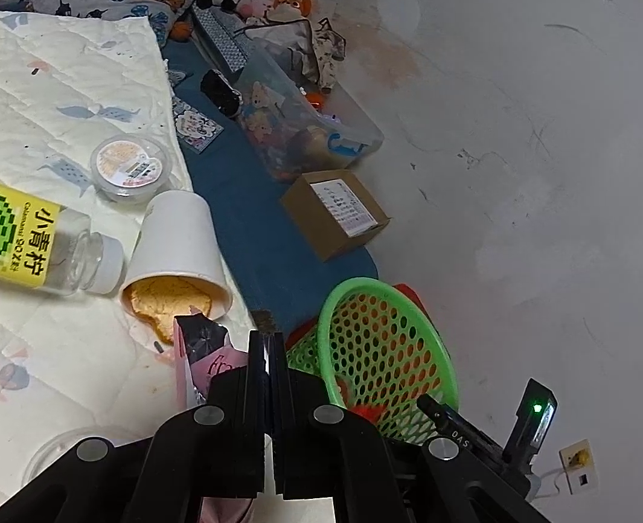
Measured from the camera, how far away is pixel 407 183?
41.65 inches

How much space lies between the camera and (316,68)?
3.641ft

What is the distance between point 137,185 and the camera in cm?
26.0

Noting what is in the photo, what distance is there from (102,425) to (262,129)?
3.134 feet

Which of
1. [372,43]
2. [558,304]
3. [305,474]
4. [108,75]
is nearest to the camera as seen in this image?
[305,474]

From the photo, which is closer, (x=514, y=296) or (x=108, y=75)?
(x=108, y=75)

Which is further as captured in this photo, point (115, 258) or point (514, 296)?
point (514, 296)

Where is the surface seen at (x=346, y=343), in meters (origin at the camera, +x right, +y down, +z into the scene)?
(0.043, 0.136, 0.609)

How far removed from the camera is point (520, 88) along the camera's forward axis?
805 millimetres

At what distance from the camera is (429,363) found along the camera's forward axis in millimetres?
557

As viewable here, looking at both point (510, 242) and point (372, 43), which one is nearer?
point (510, 242)

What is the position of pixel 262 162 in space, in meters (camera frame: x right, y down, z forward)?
(-0.165, -0.284, 1.027)

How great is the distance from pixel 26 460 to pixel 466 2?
1273 millimetres

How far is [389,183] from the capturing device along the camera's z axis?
1.094m

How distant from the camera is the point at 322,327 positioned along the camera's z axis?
15.90 inches

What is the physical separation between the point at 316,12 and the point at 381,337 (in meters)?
1.221

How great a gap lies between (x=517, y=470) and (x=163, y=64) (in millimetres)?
599

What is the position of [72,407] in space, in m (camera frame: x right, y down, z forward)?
(-0.144, 0.090, 0.172)

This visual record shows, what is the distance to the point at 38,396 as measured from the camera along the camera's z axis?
0.160m

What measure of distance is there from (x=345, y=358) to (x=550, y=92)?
823mm

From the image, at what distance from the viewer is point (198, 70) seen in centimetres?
114.8

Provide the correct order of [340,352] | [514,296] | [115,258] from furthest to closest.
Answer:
[514,296]
[340,352]
[115,258]

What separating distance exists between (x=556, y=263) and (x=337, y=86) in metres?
0.869
